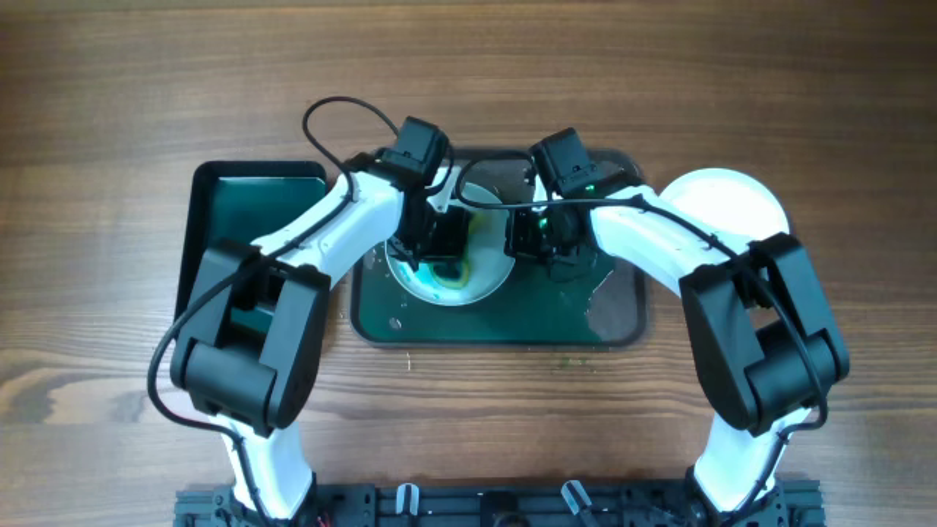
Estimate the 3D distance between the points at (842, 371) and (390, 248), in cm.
52.5
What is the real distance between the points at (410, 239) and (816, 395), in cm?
45.4
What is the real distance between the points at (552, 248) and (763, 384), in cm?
36.8
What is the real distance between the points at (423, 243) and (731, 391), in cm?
41.6
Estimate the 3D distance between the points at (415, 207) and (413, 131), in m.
0.105
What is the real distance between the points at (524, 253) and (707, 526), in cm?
36.5
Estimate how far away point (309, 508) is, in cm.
69.7
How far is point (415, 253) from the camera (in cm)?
83.2
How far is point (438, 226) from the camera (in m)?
0.804
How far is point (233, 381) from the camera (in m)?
0.485
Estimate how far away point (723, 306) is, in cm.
48.0
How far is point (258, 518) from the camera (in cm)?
67.7
